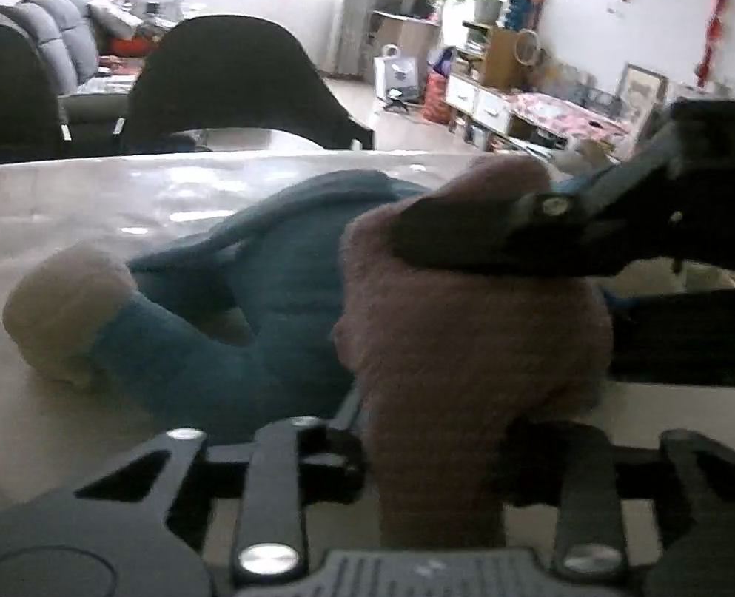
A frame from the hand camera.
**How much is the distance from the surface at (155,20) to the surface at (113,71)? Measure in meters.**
0.7m

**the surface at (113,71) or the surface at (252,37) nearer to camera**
The surface at (252,37)

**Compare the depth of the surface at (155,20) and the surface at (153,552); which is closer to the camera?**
The surface at (153,552)

